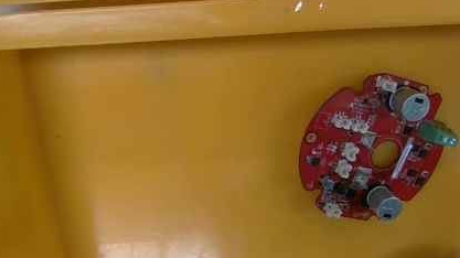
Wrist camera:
Input: What's the minimum gripper opening that fits around the grey cylinder at x=412, y=105? Report lengths in m.
Output: 0.020 m
Input: Tell me which of the yellow bin at x=150, y=31 and the circuit board at x=338, y=149 is more distant from the lens.
a) the yellow bin
b) the circuit board
Output: b
